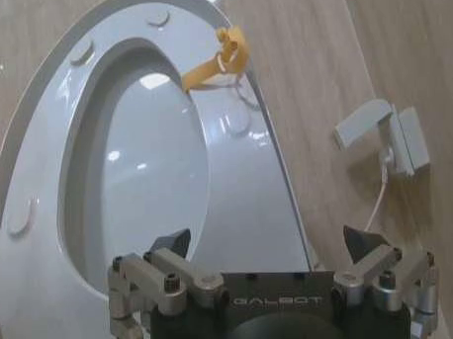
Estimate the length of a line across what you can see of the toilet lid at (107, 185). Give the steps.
Actual size: about 35.9 cm
Edges: (2, 217), (272, 136)
Size in the image = sqrt((272 - 2)^2 + (217 - 136)^2) = 282 px
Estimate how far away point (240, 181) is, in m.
0.379
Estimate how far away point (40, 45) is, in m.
0.793
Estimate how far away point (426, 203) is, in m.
0.627
